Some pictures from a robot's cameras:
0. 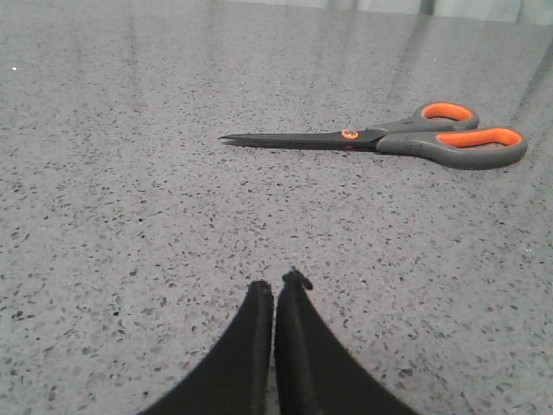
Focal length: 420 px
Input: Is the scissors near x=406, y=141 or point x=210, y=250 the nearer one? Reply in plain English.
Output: Point x=210, y=250, by the look of it.
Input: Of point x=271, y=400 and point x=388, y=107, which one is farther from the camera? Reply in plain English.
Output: point x=388, y=107
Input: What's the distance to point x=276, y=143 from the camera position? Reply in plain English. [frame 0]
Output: Around 0.262 m.
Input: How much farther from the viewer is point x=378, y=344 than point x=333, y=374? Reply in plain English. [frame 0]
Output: 0.083 m farther.
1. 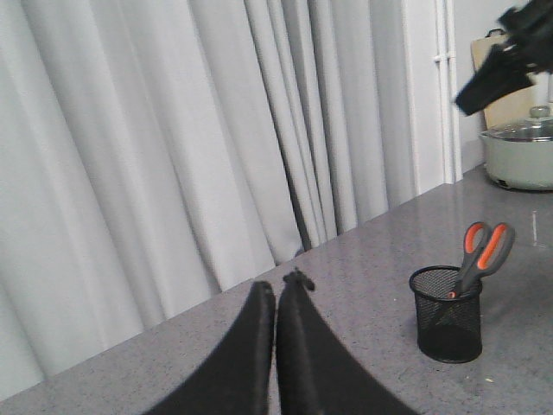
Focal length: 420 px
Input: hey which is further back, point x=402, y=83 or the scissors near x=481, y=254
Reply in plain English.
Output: Point x=402, y=83 is farther.
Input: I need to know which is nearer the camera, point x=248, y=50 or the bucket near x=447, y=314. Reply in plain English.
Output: The bucket near x=447, y=314 sits closer.
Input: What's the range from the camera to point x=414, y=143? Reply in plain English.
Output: Close to 1.114 m.
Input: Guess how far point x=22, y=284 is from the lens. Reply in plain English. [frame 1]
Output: 0.614 m.
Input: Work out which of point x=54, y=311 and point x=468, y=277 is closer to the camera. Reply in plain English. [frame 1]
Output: Looks like point x=468, y=277.
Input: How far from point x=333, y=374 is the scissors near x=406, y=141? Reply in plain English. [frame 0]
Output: Estimated: 0.218 m.
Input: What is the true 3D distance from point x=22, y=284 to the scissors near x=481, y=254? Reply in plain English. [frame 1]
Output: About 0.630 m apart.
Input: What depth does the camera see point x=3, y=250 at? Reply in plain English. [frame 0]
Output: It's about 0.175 m away.
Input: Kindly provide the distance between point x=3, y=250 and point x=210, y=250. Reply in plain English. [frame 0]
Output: Close to 0.083 m.
